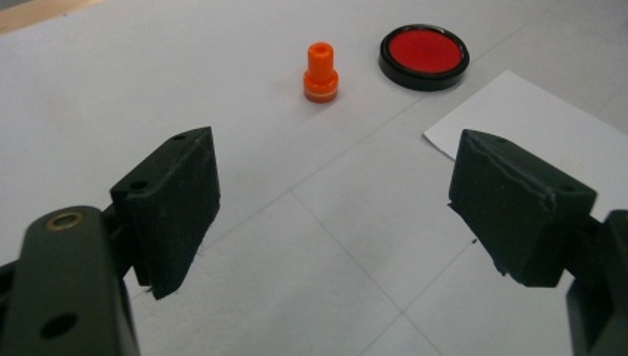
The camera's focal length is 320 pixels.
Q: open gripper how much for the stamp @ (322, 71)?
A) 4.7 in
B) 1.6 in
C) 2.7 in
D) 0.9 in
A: D
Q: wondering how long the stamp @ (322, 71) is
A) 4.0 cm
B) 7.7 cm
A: A
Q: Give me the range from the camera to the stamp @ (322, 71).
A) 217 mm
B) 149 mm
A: A
